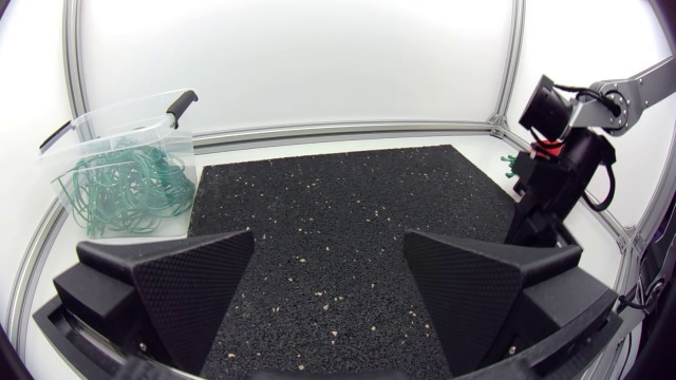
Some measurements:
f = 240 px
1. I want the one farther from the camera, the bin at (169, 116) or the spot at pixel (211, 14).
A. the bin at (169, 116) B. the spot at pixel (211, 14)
B.
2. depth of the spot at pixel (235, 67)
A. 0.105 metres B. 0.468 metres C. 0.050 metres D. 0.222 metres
B.
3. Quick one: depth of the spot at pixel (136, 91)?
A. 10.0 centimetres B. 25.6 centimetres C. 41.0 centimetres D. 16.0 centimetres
C.
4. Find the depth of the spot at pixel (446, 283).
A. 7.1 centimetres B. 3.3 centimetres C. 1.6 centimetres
A.
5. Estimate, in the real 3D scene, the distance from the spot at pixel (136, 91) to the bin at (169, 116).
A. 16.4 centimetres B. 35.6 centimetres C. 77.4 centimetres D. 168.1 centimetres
B.
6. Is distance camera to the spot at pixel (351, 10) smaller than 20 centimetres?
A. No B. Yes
A.
